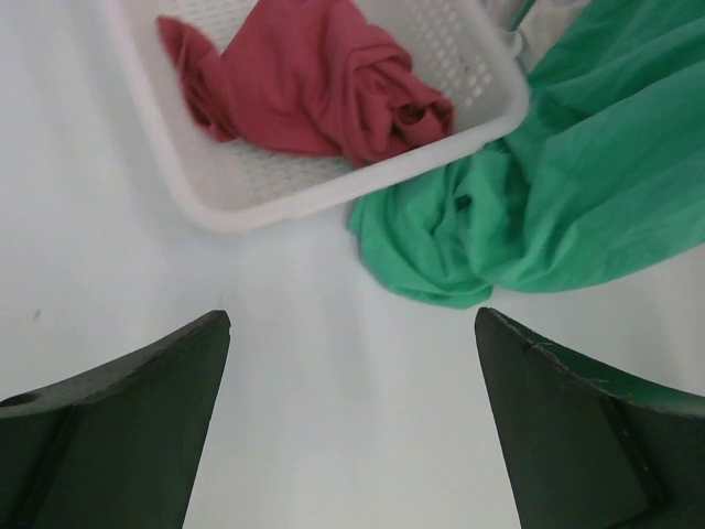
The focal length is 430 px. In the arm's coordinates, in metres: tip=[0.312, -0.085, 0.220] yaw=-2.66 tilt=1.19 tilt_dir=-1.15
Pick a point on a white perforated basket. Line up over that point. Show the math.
White perforated basket: pixel (236, 186)
Spot straight below the gripper: (319, 367)
Gap right in the picture ≈ -0.076 m
Gap up in the picture ≈ 0.153 m
Picture right, in the arm's axes = (cos(yaw), sin(yaw)) = (cos(-2.66), sin(-2.66)) = (-0.886, -0.463)
Picture up, in the arm's axes = (-sin(yaw), cos(yaw)) = (0.463, -0.886)
Move = gap right * picture right + gap up * picture up = -0.076 * (-0.886, -0.463) + 0.153 * (0.463, -0.886) = (0.138, -0.100) m
Goal = tip + move = (0.312, -0.085) + (0.138, -0.100) = (0.450, -0.185) m
Distance to move = sqrt(0.138^2 + (-0.100)^2) = 0.170 m
Lined up before the move (within 0.02 m)? 0.170 >= 0.02, so no
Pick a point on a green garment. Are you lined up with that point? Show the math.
Green garment: pixel (588, 195)
Spot straight below the gripper: (319, 367)
Gap right in the picture ≈ 0.170 m
Gap up in the picture ≈ 0.101 m
Picture right, in the arm's axes = (cos(yaw), sin(yaw)) = (cos(-2.66), sin(-2.66)) = (-0.886, -0.463)
Picture up, in the arm's axes = (-sin(yaw), cos(yaw)) = (0.463, -0.886)
Move = gap right * picture right + gap up * picture up = 0.170 * (-0.886, -0.463) + 0.101 * (0.463, -0.886) = (-0.104, -0.168) m
Goal = tip + move = (0.312, -0.085) + (-0.104, -0.168) = (0.208, -0.253) m
Distance to move = sqrt((-0.104)^2 + (-0.168)^2) = 0.198 m
Lined up (within 0.02 m)? 0.198 >= 0.02, so no
